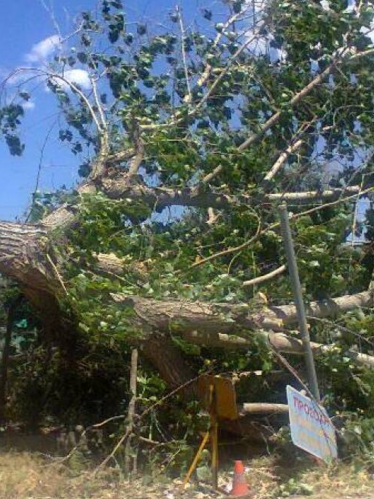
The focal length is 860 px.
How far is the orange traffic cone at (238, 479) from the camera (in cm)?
721.5
